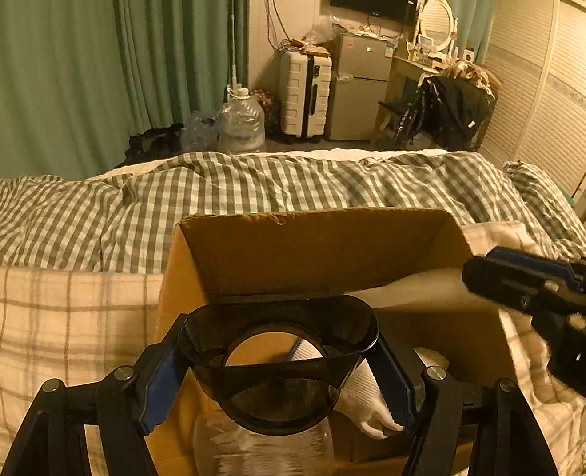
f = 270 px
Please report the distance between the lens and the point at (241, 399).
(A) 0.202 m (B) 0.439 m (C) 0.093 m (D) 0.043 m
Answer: (C) 0.093 m
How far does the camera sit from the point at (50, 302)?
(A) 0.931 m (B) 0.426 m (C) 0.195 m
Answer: (C) 0.195 m
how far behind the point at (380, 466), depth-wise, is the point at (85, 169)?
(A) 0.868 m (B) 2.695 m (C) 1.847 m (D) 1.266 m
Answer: (A) 0.868 m
